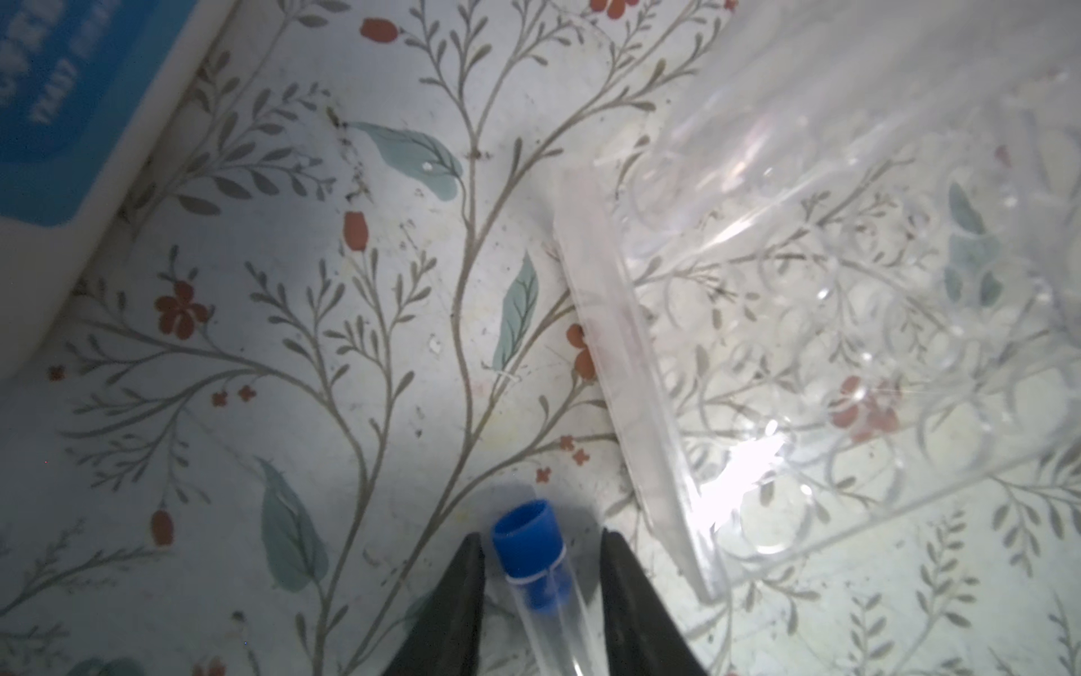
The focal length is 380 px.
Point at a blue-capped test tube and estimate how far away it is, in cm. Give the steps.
Position in the image: (546, 608)
Edges: (515, 603), (576, 583)
Apparent size = sqrt((576 - 515)^2 + (603 - 583)^2) = 64 px
Actual size: about 1.6 cm
Distance = focal length * actual size / apparent size = 380 * 1.6 / 64 = 9.5 cm
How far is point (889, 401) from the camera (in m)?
0.10
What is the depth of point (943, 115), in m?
0.11
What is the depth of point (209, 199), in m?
0.10
